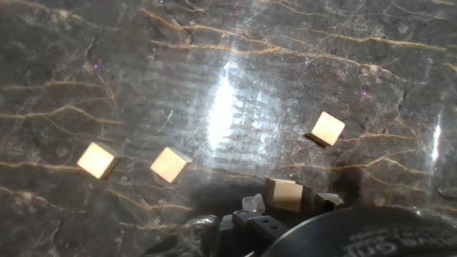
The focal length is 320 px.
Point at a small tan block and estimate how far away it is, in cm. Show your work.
Pixel: (98, 160)
Edges: (86, 150), (112, 169)
Size in pixels = √((112 − 86)² + (169 − 150)²) = 32 px
True size ≈ 2.3 cm
Depth = focal length × true size / size in pixels = 320 × 2.3 / 32 = 23.0 cm
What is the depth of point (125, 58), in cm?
26.2
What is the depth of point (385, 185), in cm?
26.6
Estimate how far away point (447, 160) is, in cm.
26.9
